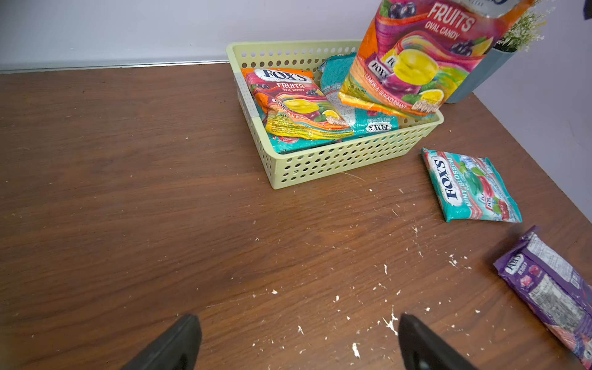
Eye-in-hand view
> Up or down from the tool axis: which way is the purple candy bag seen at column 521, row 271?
It's down in the gripper's frame.
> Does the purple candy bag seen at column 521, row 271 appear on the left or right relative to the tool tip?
Right.
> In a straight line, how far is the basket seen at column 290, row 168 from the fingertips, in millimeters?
About 203 mm straight-line.
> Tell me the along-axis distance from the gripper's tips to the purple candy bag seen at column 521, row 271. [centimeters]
17 cm along the approach axis.
